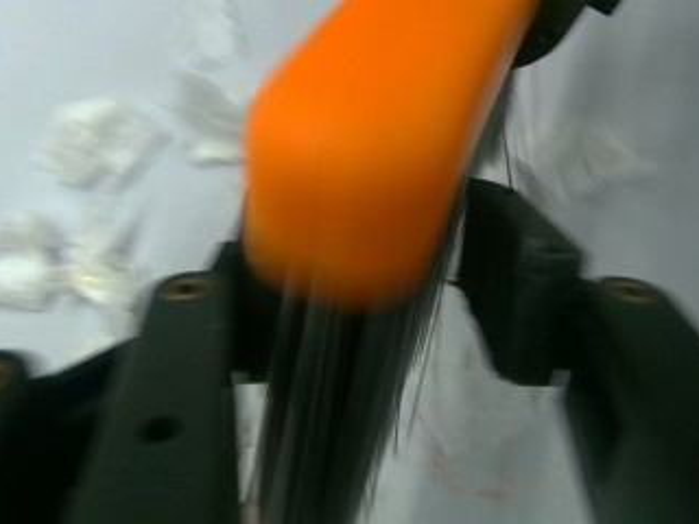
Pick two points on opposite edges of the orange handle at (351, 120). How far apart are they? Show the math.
Real size ≈ 3.1 cm
Edge pixels: (268, 86), (464, 167)
Size in pixels = √((464 − 268)² + (167 − 86)²) = 212 px
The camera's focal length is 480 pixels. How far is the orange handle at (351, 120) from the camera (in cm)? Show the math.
Depth = focal length × real size ÷ size in pixels = 480 × 3.1 ÷ 212 = 7.0 cm
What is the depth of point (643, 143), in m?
0.196
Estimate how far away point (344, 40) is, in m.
0.071
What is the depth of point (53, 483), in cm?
6.5
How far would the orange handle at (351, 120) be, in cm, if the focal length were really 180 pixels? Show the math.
Depth = focal length × real size ÷ size in pixels = 180 × 3.1 ÷ 212 = 2.6 cm
